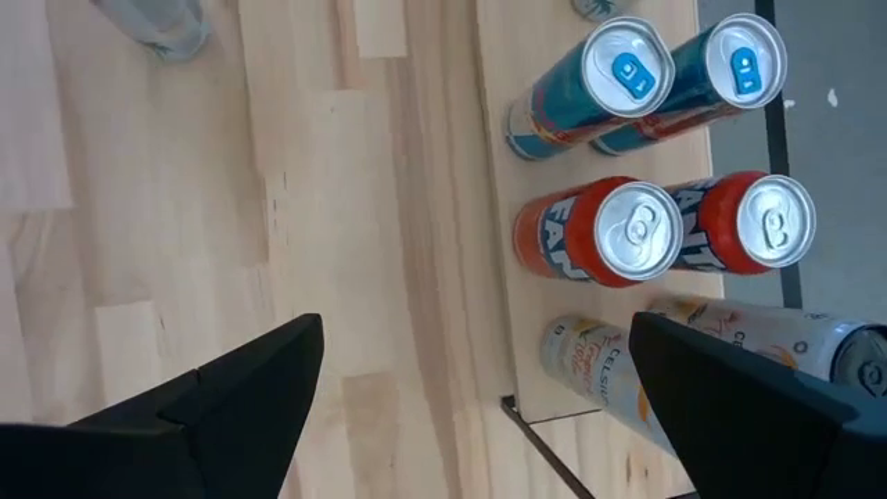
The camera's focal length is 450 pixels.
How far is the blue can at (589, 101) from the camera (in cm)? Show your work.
Real size ≈ 4.7 cm
Endpoints: (566, 54), (605, 131)
Size in pixels = √((605 - 566)² + (131 - 54)²) = 86 px
Depth = focal length × real size / size in pixels = 450 × 4.7 / 86 = 24.6 cm
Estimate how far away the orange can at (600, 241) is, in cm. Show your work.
Real size ≈ 6.1 cm
Endpoints: (583, 186), (614, 286)
Size in pixels = √((614 - 583)² + (286 - 186)²) = 105 px
Depth = focal length × real size / size in pixels = 450 × 6.1 / 105 = 26.1 cm
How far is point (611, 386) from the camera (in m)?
0.263
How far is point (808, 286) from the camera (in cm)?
147.0
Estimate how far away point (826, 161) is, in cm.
147.4
